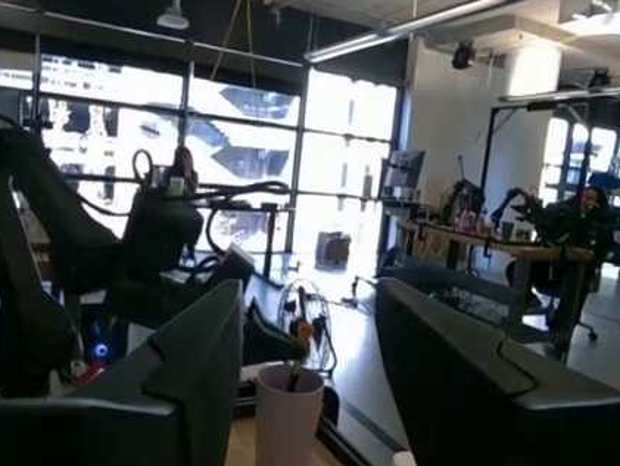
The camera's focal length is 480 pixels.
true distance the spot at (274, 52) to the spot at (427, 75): 1.74 metres
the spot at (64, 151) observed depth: 4.22 metres
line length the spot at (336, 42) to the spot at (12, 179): 5.23 metres
